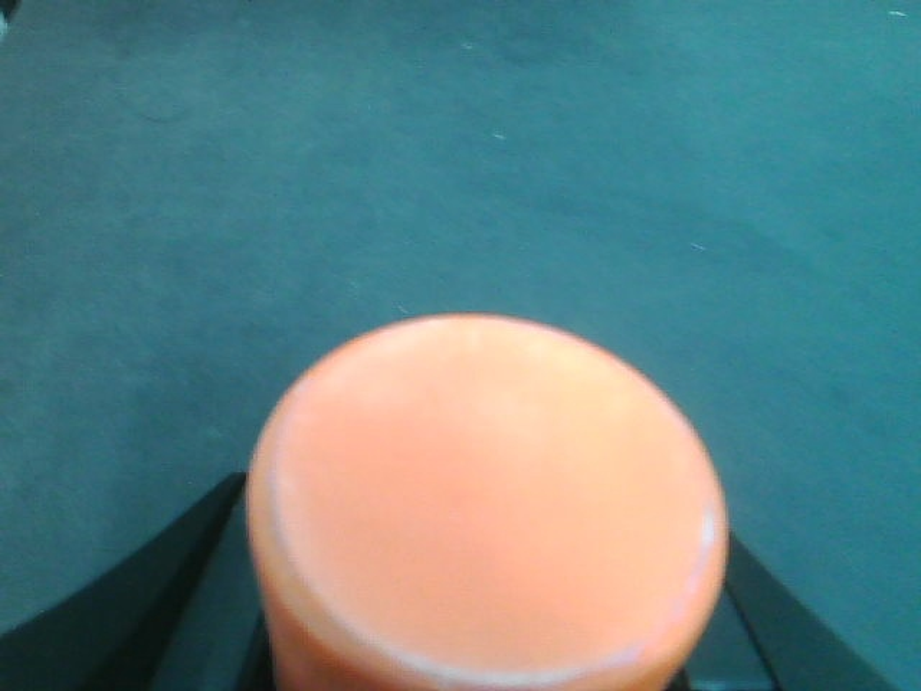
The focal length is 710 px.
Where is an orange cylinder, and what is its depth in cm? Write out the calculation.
Position in the image: (487, 510)
Edge pixels: (248, 502), (723, 502)
Span in pixels = 723 − 248 = 475 px
Real span ≈ 5.1 cm
Depth = focal length × real span / span in pixels = 710 × 5.1 / 475 = 7.6 cm
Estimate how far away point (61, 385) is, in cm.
38.9
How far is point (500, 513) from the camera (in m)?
0.074
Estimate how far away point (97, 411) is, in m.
0.377
